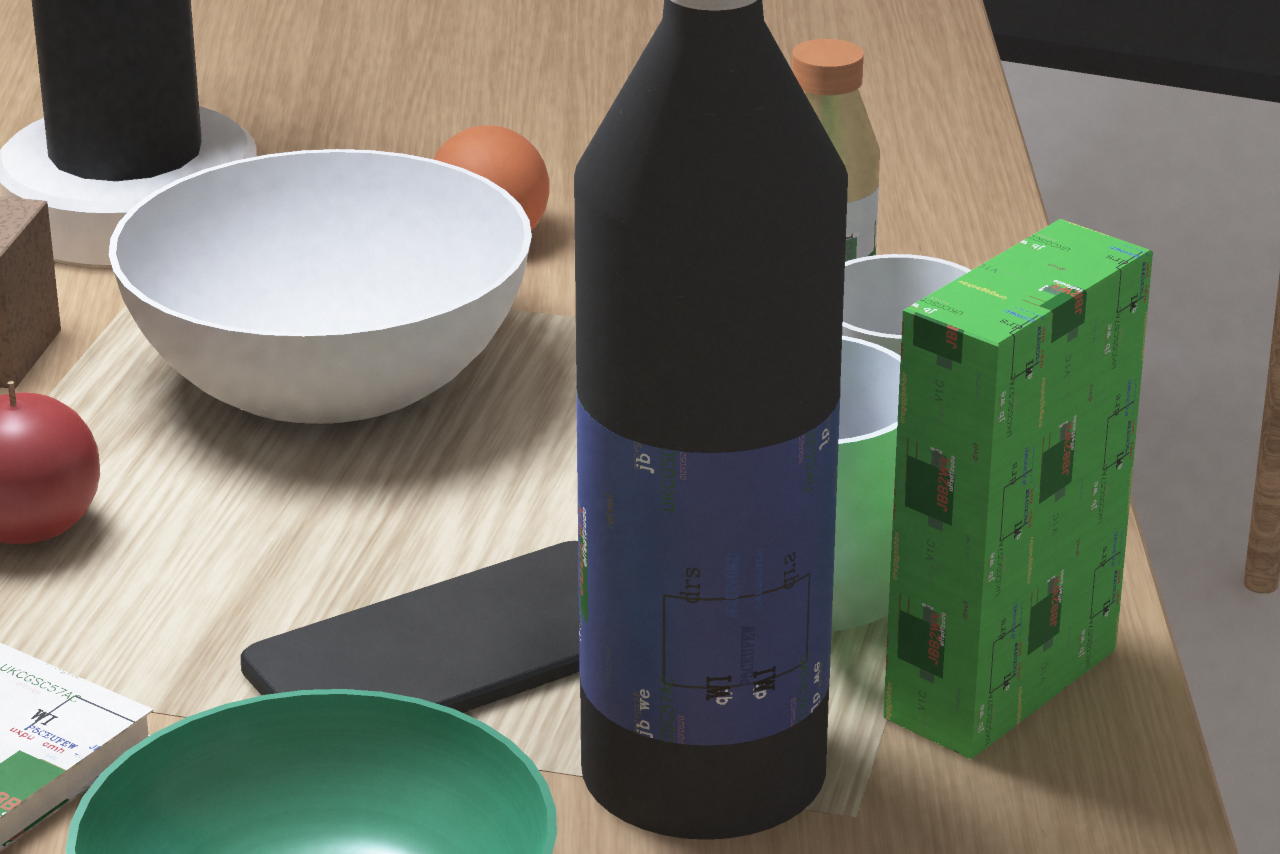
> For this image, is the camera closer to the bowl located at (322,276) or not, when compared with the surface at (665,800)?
Nope.
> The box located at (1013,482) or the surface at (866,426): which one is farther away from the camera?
surface at (866,426)
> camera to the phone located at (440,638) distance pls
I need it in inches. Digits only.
45.4
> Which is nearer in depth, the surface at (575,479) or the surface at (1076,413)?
surface at (1076,413)
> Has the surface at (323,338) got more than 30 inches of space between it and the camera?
Yep.
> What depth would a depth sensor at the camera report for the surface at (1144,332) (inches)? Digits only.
43.0
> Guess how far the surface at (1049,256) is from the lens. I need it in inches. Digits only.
42.2
